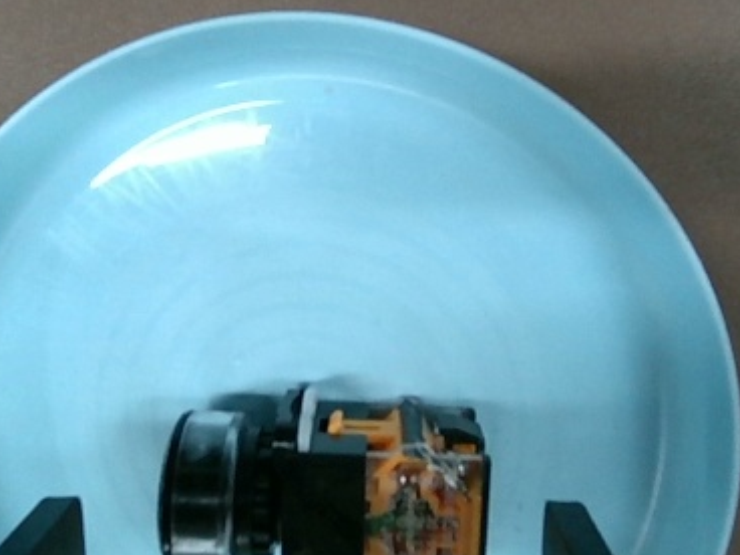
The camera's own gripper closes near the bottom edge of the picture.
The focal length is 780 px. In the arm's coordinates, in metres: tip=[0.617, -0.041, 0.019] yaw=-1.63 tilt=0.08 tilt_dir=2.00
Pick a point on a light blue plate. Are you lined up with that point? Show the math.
Light blue plate: at (316, 202)
Where the gripper would land: (313, 544)
Error right in the picture: about 0.002 m
Error up in the picture: about 0.072 m
Picture right, in the arm's axes = (cos(yaw), sin(yaw)) = (cos(-1.63), sin(-1.63)) = (-0.059, -0.998)
Picture up, in the arm's axes = (-sin(yaw), cos(yaw)) = (0.998, -0.059)
Move = error right * picture right + error up * picture up = 0.002 * (-0.059, -0.998) + 0.072 * (0.998, -0.059) = (0.072, -0.006) m
New position = tip + move = (0.617, -0.041) + (0.072, -0.006) = (0.689, -0.047) m
Distance to move = sqrt(0.072^2 + (-0.006)^2) = 0.072 m
Lined up (within 0.02 m)? 0.072 >= 0.02, so no
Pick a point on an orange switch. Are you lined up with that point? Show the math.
Orange switch: at (368, 495)
Where the gripper would land: (313, 544)
Error right in the picture: about 0.012 m
Error up in the picture: about 0.015 m
Picture right, in the arm's axes = (cos(yaw), sin(yaw)) = (cos(-1.63), sin(-1.63)) = (-0.059, -0.998)
Picture up, in the arm's axes = (-sin(yaw), cos(yaw)) = (0.998, -0.059)
Move = error right * picture right + error up * picture up = 0.012 * (-0.059, -0.998) + 0.015 * (0.998, -0.059) = (0.014, -0.013) m
New position = tip + move = (0.617, -0.041) + (0.014, -0.013) = (0.631, -0.054) m
Distance to move = sqrt(0.014^2 + (-0.013)^2) = 0.019 m
Lined up (within 0.02 m)? 0.019 < 0.02, so yes
